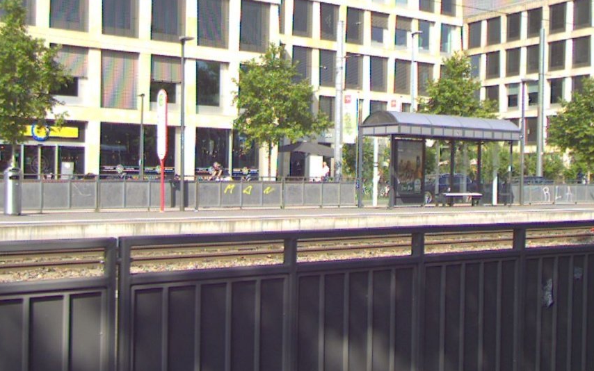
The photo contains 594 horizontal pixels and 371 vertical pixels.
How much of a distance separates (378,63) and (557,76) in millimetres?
22349

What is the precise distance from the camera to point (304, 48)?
56.3 meters

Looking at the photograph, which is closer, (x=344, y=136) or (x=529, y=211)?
(x=529, y=211)

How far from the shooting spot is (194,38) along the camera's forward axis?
38833 mm

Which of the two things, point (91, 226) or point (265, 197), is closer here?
point (91, 226)

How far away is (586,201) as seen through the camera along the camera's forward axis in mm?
24641

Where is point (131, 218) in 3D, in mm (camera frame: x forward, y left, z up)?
(13526, 3312, -629)

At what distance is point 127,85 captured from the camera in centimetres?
3655

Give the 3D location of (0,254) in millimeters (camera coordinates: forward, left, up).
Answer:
(11307, 5026, -1120)

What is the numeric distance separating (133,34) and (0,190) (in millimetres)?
22697

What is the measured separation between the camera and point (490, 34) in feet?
259

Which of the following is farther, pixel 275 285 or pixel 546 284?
pixel 275 285

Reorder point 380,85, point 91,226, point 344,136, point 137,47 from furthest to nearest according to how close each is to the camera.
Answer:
point 380,85, point 344,136, point 137,47, point 91,226

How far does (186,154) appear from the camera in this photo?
38435mm

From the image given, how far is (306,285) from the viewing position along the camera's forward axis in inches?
257

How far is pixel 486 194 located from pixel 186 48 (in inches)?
789

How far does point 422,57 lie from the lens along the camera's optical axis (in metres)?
63.2

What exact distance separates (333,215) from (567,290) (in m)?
12.6

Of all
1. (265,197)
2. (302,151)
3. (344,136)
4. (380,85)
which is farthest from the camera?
(380,85)

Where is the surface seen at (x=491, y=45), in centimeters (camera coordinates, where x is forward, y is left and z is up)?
(7874, -2182, 1528)

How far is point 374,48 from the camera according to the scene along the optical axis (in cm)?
5990

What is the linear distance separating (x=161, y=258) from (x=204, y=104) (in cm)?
2877

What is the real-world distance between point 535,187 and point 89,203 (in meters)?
17.8
